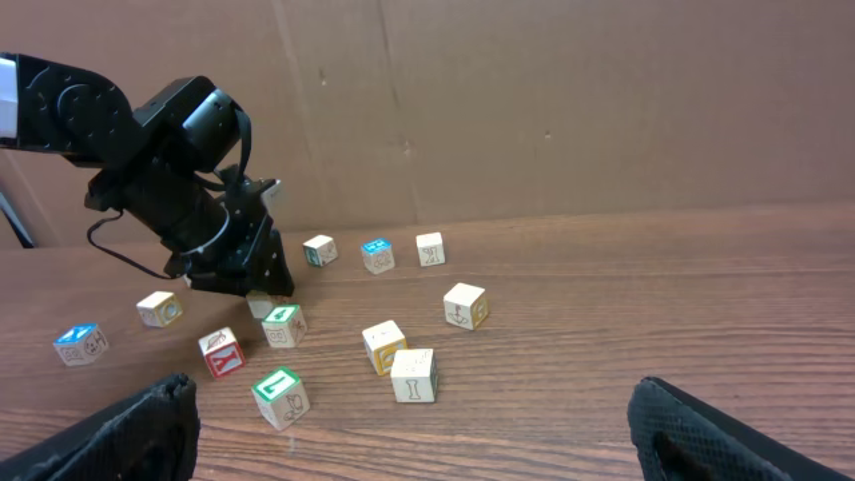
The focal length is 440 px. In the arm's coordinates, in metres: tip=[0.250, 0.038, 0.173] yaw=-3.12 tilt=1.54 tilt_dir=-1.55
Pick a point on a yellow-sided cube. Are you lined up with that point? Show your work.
Yellow-sided cube: pixel (384, 336)
Going straight down, the gripper lands: below the image
Gap right in the image ≈ -0.059 m
Gap up in the image ≈ 0.228 m
Image right, in the arm's axes = (cos(yaw), sin(yaw)) = (cos(-3.12), sin(-3.12)) = (-1.000, -0.022)
Image up, in the arm's axes = (-sin(yaw), cos(yaw)) = (0.022, -1.000)
Move = gap right × image right + gap up × image up = -0.059 × (-1.000, -0.022) + 0.228 × (0.022, -1.000) = (0.064, -0.227) m
New position = tip + move = (0.250, 0.038) + (0.064, -0.227) = (0.314, -0.189) m
Length of the move = √(0.064² + (-0.227)²) = 0.236 m
Lined up (within 0.02 m)? 0.236 ≥ 0.02, so no
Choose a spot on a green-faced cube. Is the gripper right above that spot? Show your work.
Green-faced cube: pixel (283, 325)
Going straight down, the gripper lands: below the image
Gap right in the image ≈ -0.162 m
Gap up in the image ≈ 0.268 m
Image right, in the arm's axes = (cos(yaw), sin(yaw)) = (cos(-3.12), sin(-3.12)) = (-1.000, -0.022)
Image up, in the arm's axes = (-sin(yaw), cos(yaw)) = (0.022, -1.000)
Move = gap right × image right + gap up × image up = -0.162 × (-1.000, -0.022) + 0.268 × (0.022, -1.000) = (0.168, -0.264) m
New position = tip + move = (0.250, 0.038) + (0.168, -0.264) = (0.418, -0.226) m
Length of the move = √(0.168² + (-0.264)²) = 0.313 m
Lined up (within 0.02 m)? 0.313 ≥ 0.02, so no
